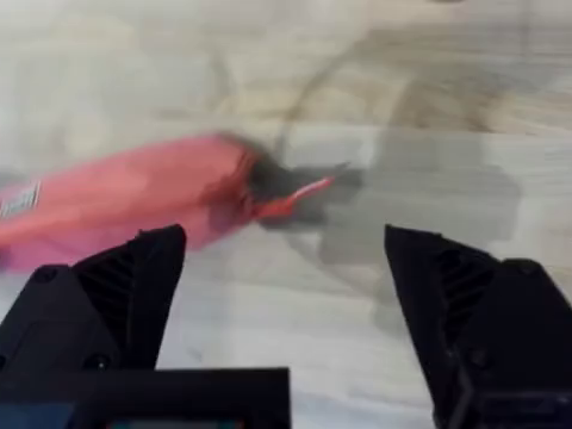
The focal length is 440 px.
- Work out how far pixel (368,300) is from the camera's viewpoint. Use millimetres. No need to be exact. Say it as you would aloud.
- Three hundred forty-six millimetres.
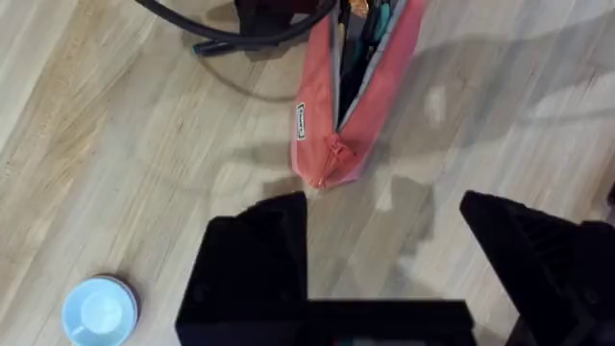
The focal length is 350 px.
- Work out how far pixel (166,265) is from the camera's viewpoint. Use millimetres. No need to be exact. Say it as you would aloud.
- Three hundred ninety-six millimetres.
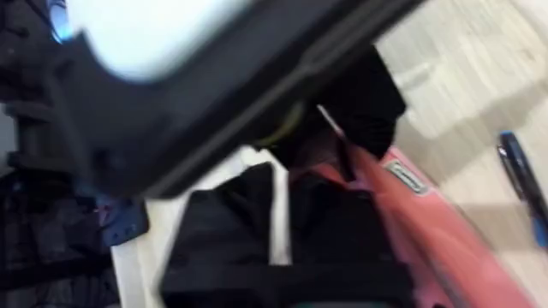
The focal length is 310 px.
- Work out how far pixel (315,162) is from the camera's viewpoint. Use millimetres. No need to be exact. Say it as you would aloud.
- Two hundred one millimetres.
